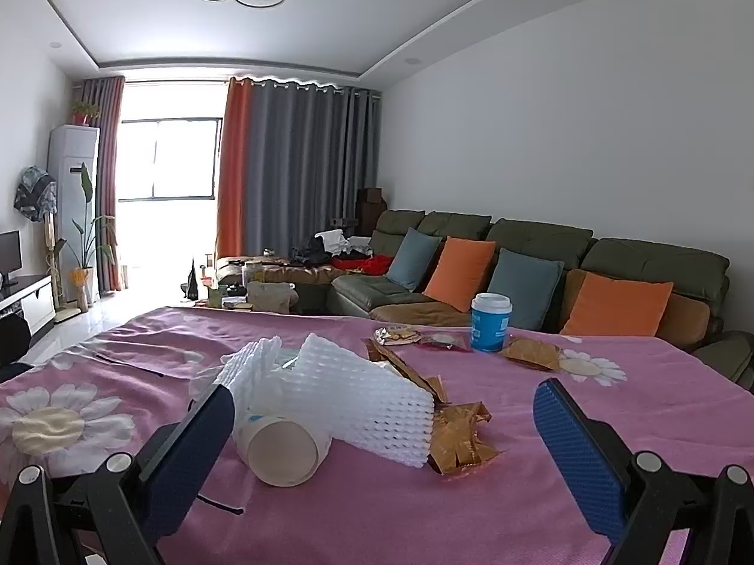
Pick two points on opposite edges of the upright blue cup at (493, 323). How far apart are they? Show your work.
Real size: about 5.8 cm
Edge pixels: (470, 320), (509, 325)
Size in pixels = sqrt((509 - 470)^2 + (325 - 320)^2) = 39 px
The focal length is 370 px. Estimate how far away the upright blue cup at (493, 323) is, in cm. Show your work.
Depth = focal length * real size / size in pixels = 370 * 5.8 / 39 = 55.0 cm
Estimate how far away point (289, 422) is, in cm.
22.5
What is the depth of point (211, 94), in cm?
350.0
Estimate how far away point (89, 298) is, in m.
2.72
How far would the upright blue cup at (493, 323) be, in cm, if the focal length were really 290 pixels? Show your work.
Depth = focal length * real size / size in pixels = 290 * 5.8 / 39 = 43.1 cm
